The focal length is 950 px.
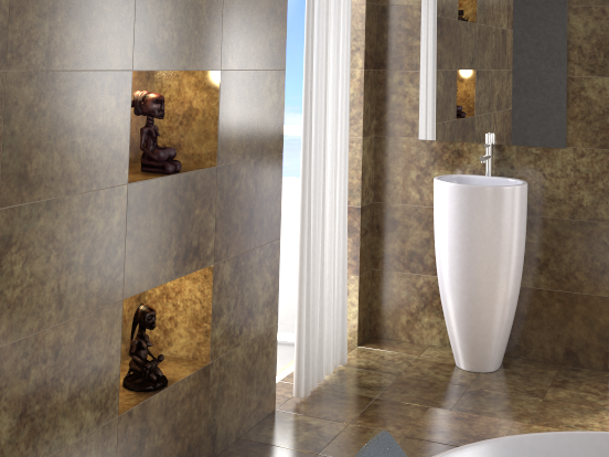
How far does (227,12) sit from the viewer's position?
3.54 metres

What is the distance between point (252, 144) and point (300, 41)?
4.48 ft

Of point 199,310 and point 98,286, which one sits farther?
point 199,310

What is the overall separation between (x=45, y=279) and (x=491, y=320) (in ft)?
8.45

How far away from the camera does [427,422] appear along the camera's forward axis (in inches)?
153

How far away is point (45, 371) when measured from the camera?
2.82m

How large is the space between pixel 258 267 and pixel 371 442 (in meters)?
1.09

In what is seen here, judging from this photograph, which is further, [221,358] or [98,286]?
[221,358]

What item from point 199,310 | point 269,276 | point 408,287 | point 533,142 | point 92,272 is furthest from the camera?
point 408,287

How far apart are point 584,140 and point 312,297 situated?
5.18 ft

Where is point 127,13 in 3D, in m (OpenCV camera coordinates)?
(-0.56, -0.66, 2.94)

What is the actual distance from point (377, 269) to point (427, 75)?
108 centimetres

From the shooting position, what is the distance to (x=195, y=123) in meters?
3.61

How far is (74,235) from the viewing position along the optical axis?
285 cm

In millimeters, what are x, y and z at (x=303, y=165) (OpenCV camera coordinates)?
(-2, -277, 4257)

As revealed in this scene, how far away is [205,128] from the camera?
360cm

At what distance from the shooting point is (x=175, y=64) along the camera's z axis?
325 centimetres

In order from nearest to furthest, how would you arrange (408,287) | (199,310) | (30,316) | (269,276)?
(30,316), (199,310), (269,276), (408,287)

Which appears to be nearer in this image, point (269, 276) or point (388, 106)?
point (269, 276)

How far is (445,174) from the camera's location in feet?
16.8

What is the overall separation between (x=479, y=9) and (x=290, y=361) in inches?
79.7

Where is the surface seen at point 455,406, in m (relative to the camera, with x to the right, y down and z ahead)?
(0.65, 0.74, 4.41)

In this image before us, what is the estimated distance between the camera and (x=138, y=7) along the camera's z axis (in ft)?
9.81
